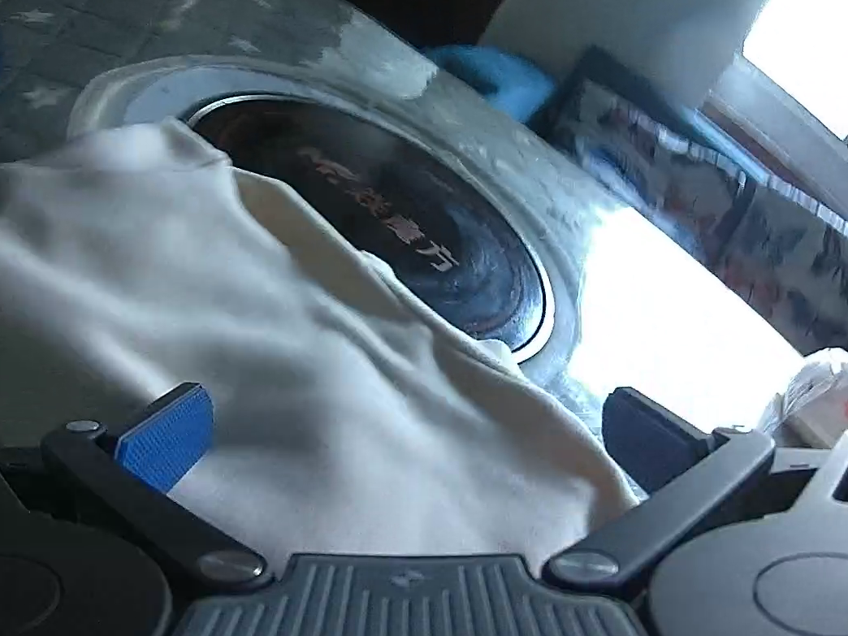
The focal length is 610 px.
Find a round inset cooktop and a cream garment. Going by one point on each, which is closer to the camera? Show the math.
Round inset cooktop: at (382, 189), depth ≈ 36.1 cm
Cream garment: at (129, 266), depth ≈ 17.1 cm
Comparison: 17.1 < 36.1
Answer: cream garment
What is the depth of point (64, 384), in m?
0.14
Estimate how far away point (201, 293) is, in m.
0.18
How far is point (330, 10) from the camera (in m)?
0.63
